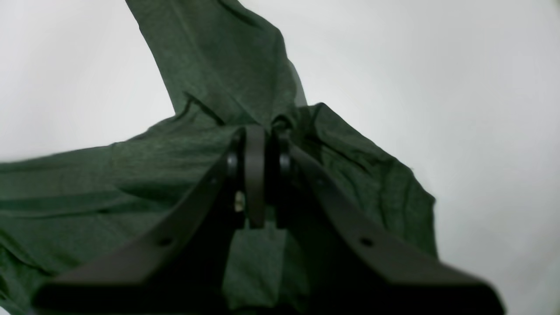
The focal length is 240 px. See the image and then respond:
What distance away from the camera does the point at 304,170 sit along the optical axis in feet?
0.29

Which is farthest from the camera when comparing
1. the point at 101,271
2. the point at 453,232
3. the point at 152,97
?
the point at 152,97

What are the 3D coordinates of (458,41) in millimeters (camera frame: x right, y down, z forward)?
(129, -84, 170)

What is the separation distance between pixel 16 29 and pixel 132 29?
217 mm

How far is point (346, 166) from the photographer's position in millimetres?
163

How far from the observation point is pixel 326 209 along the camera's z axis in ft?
0.23

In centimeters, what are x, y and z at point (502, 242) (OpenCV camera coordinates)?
(14.0, 5.3, 14.7)

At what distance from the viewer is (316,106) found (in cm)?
17.5

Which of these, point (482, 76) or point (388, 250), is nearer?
point (388, 250)

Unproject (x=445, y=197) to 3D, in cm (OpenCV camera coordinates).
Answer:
(11.1, 2.6, 15.8)

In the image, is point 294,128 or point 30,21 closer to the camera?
point 294,128

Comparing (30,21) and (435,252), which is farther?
(30,21)

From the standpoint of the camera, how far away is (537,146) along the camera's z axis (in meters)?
0.15

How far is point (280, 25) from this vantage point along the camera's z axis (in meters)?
0.21

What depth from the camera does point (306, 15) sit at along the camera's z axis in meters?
0.20

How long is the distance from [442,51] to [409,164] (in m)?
0.09

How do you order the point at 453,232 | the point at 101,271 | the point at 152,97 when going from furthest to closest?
1. the point at 152,97
2. the point at 453,232
3. the point at 101,271

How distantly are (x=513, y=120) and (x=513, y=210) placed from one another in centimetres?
5.8

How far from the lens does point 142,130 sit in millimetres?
246

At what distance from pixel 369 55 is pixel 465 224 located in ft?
0.45

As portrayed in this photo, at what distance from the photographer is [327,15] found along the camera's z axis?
19.8cm

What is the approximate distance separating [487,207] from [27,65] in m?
0.52

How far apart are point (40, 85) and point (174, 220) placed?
379 mm
